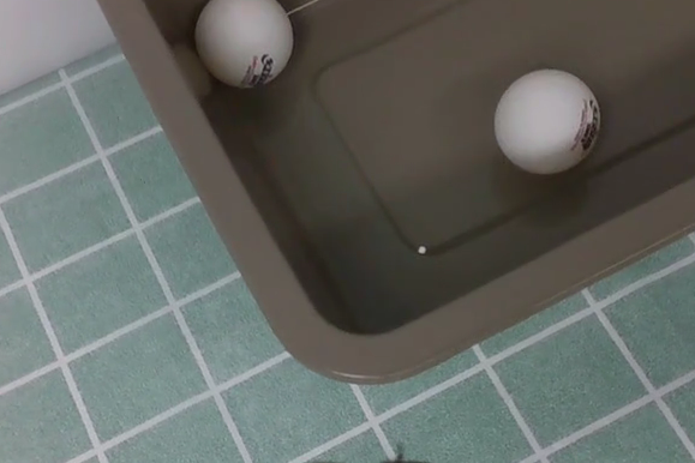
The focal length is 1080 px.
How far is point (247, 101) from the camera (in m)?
0.461
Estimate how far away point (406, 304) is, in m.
0.418
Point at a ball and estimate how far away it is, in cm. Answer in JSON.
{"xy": [244, 34], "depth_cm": 43.2}
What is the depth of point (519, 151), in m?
0.414
